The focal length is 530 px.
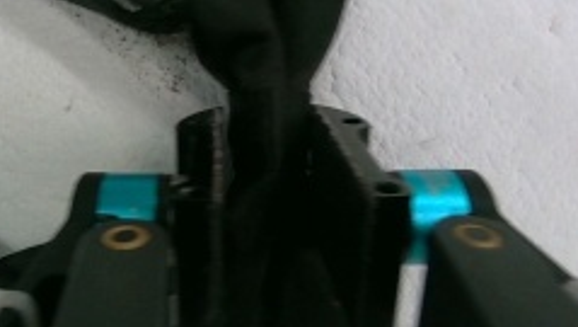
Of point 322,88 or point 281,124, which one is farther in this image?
point 322,88

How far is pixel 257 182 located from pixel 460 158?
0.059 metres

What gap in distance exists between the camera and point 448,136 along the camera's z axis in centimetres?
12.4

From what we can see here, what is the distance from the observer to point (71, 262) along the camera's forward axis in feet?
0.203

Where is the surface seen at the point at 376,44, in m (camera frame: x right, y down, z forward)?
(0.019, -0.027, 0.122)

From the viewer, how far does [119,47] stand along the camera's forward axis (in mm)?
110

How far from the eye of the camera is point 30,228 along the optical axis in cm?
10.3

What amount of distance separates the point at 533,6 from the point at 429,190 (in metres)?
0.073

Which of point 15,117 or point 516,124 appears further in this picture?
point 516,124

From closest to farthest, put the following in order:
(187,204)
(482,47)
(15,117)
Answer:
1. (187,204)
2. (15,117)
3. (482,47)

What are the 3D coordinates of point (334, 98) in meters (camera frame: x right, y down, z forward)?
(0.010, -0.015, 0.119)

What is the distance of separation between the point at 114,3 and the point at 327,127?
0.174 ft

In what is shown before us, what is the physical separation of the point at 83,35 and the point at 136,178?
0.047 metres

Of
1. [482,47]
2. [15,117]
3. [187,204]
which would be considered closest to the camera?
[187,204]

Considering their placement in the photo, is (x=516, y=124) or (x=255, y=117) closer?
(x=255, y=117)

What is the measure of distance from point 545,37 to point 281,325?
93mm

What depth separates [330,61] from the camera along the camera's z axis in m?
0.119

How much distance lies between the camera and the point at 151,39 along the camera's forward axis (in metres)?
0.111

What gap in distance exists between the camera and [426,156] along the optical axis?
12.2cm

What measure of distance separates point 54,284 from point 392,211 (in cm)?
4.6

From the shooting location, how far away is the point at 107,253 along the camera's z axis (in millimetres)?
63

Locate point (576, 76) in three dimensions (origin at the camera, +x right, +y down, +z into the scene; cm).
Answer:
(6.6, -2.0, 13.1)

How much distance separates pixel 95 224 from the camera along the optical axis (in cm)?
7.1
